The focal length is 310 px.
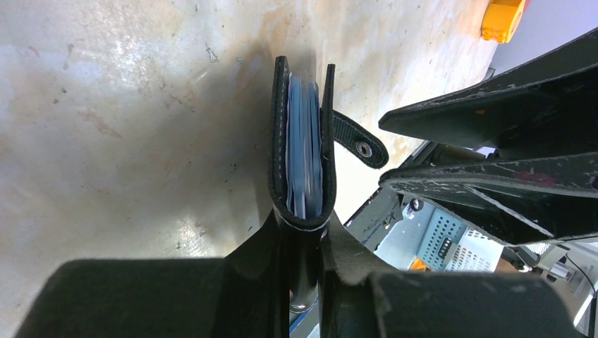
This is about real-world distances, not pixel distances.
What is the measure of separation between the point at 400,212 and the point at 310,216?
0.34 meters

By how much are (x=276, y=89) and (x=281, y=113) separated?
1.1 centimetres

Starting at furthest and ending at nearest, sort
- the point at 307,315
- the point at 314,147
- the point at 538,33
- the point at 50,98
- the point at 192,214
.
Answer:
the point at 538,33
the point at 307,315
the point at 192,214
the point at 314,147
the point at 50,98

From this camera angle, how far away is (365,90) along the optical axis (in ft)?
0.65

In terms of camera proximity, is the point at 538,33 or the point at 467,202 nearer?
the point at 467,202

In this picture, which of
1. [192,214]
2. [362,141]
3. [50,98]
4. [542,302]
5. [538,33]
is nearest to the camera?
[542,302]

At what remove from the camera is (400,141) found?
30.9 cm

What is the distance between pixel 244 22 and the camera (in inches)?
4.04

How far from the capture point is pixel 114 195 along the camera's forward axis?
0.302 ft

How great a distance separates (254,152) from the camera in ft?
0.44

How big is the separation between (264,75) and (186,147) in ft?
0.14

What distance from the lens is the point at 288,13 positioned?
0.12m

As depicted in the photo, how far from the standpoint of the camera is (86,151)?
8.1 centimetres

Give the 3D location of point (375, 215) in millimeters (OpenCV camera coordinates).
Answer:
(79, 51, 339)

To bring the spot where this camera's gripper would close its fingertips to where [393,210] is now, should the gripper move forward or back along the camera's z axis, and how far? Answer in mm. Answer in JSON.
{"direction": "forward", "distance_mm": 232}

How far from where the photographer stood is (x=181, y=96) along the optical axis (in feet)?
0.31

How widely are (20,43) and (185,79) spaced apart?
0.04 meters

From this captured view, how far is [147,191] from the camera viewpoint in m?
0.10

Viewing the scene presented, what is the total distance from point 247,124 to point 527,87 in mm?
118

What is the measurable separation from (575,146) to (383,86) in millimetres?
115

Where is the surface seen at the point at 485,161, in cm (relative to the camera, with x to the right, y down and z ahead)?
(7.5, -0.3, 12.4)

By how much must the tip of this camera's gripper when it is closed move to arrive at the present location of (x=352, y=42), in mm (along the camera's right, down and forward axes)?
(26, -86, 12)

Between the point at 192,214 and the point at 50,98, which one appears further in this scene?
the point at 192,214

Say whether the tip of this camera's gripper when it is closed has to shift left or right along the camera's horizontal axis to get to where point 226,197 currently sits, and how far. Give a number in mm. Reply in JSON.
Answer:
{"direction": "left", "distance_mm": 34}

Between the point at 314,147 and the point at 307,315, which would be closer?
the point at 314,147

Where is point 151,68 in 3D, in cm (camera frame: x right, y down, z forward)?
(-4.3, -2.8, 8.5)

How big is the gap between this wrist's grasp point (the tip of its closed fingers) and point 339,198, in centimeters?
9.8
